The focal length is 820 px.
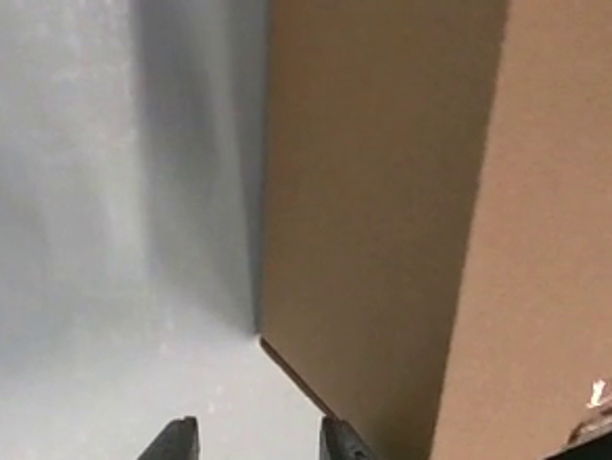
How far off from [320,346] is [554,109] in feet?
0.22

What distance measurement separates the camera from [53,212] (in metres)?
0.15

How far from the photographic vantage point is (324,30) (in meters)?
0.14

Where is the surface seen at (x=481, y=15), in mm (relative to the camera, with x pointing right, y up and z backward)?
(22, 27, -107)

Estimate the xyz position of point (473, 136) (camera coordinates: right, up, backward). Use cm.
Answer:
(2.2, 1.2, -11.2)

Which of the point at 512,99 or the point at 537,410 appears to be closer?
the point at 512,99

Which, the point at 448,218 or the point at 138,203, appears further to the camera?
the point at 138,203

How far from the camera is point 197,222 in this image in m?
0.17

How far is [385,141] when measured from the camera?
129 mm

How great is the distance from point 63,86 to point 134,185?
0.076 ft

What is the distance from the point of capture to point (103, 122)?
146mm

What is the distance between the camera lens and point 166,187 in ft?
0.52

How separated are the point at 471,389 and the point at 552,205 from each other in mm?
33

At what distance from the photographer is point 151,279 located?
0.17 meters

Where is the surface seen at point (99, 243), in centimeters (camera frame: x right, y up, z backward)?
(-4.0, -0.3, -15.5)

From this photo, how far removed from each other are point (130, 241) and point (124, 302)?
0.01 meters

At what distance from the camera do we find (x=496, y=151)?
112 millimetres

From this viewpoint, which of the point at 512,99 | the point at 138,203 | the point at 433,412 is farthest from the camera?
the point at 138,203

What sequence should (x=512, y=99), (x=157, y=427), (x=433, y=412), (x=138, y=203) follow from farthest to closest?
(x=157, y=427)
(x=138, y=203)
(x=433, y=412)
(x=512, y=99)

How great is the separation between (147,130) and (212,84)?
15 mm

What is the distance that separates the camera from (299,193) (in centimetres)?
15.6

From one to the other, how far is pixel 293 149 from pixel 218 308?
0.04 metres
